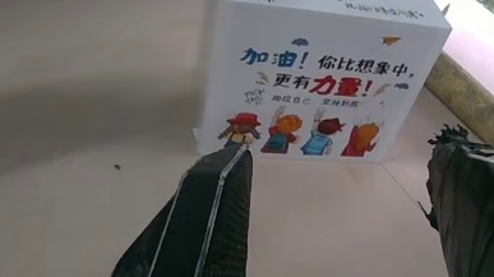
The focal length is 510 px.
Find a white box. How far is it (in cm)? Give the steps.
Position in the image: (322, 56)
Endpoints: (207, 41), (432, 61)
Span in pixels = √((432 − 207)² + (61 − 41)²) = 226 px
Physical span ≈ 17.3 cm
Distance = focal length × physical span / span in pixels = 510 × 17.3 / 226 = 39.0 cm
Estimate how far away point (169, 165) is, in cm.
39.5
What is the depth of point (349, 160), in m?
0.45
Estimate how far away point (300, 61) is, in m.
0.38
